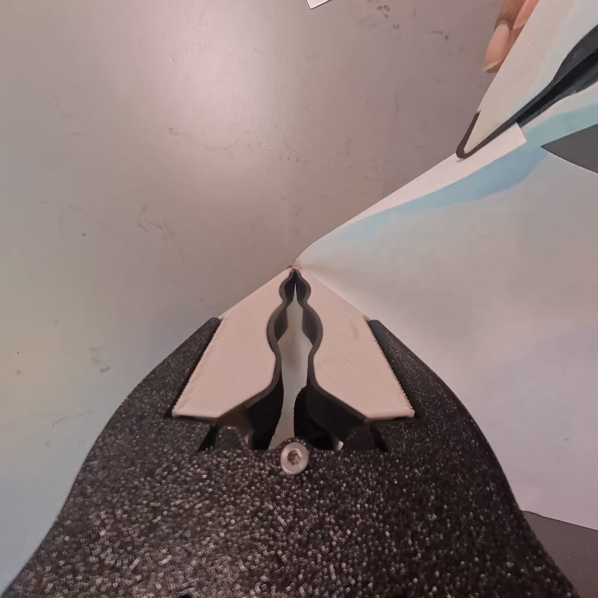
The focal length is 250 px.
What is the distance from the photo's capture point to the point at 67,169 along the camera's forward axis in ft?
0.49

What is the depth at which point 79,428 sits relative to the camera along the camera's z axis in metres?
0.15

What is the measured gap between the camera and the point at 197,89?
15.1 centimetres

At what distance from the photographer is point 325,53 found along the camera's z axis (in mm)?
154

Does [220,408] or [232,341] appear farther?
[232,341]

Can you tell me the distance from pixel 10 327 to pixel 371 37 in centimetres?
27.9

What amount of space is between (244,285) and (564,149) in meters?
0.22

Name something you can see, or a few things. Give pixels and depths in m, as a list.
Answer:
- sheet (453, 323): 0.158 m

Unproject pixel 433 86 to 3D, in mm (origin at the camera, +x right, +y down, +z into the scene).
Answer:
(84, -133, 157)

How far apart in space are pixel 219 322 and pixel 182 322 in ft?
0.23

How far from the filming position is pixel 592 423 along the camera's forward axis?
161 mm

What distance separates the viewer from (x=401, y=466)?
0.05 metres

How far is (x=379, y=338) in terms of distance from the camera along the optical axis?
0.09 metres

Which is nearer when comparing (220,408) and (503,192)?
(220,408)

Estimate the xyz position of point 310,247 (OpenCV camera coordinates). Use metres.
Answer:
(0.007, -0.032, 0.155)

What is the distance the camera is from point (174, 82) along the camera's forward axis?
0.15 m

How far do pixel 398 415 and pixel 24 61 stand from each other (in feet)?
0.87
